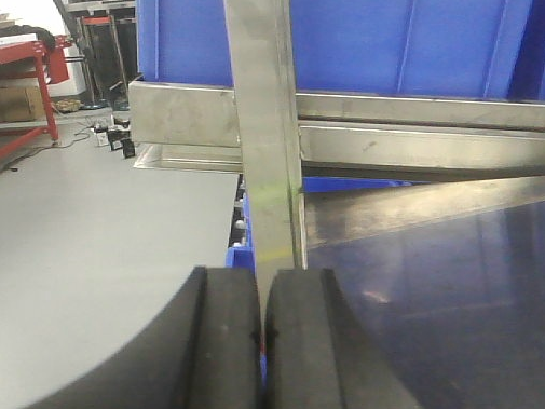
The spot at 193,237 has a depth from the camera of 219.9 centimeters.
The spot at 187,91 has a depth from the camera of 59.4 centimeters.
The spot at 356,148 has a depth from the camera of 58.7 centimeters.
The spot at 297,157 has a depth from the camera of 57.9 centimeters.
The spot at 123,379 has a depth from the camera of 7.5 centimeters.
